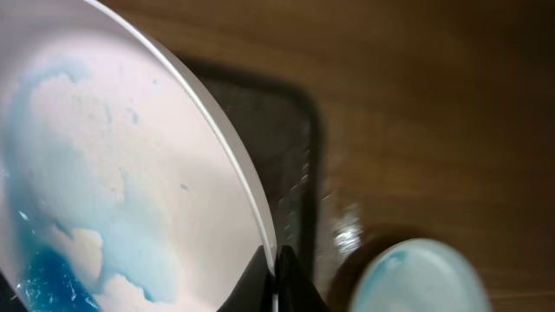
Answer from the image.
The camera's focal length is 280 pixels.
> From where the camera is, is the surface at 352,31 the more distant one compared to the smeared plate near 114,191? Yes or no?
Yes
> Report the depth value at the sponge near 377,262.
I'd need a view that shows the sponge, and this one doesn't.
> Give me the range from the camera to the surface at 238,27.
Its depth is about 12.0 inches.
